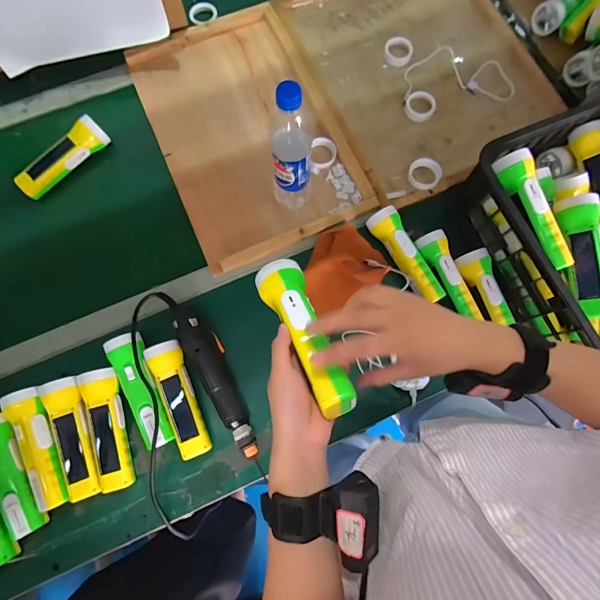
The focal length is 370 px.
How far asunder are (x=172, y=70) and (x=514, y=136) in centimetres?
61.2

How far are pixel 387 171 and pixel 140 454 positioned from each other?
60.8cm

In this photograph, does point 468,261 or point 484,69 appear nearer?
point 468,261

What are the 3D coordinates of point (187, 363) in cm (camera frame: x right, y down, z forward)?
(-16.9, 9.5, 56.4)

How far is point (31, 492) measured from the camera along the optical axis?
1.717ft

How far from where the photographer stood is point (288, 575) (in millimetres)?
312

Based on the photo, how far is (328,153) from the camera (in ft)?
2.19

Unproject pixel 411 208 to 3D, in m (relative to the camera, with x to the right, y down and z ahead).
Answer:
(0.209, -0.172, 0.700)

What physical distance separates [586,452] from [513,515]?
0.13m

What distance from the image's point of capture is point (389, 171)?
65.3cm

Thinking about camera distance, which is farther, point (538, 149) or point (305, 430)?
point (538, 149)

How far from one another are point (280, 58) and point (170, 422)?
26.70 inches

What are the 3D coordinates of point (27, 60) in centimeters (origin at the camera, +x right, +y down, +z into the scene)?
(-47.5, -41.7, 65.5)

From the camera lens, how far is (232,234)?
0.63 metres

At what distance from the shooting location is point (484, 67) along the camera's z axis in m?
0.71

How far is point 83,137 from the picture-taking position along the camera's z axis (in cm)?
65.2

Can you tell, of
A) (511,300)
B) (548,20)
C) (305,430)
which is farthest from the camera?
(548,20)

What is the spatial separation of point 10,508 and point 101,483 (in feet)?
0.39

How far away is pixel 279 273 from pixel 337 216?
267 millimetres

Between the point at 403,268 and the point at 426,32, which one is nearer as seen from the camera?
the point at 403,268

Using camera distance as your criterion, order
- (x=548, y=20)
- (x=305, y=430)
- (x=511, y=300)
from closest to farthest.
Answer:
(x=305, y=430), (x=511, y=300), (x=548, y=20)

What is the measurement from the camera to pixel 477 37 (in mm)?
741

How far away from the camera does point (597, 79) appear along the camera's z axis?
64.8cm
